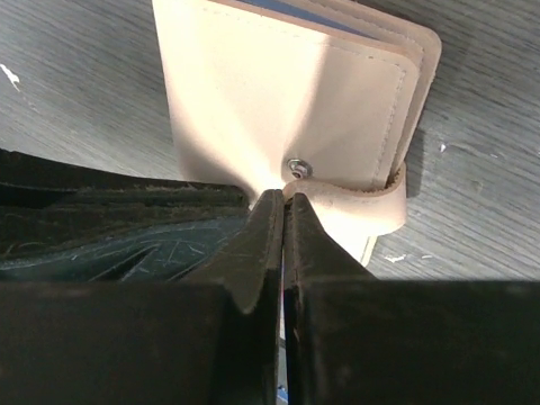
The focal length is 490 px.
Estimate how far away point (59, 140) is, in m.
0.243
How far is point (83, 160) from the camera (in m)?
0.244
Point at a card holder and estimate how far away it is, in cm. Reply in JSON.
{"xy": [299, 70], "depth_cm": 12.3}
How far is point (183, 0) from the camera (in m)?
0.123
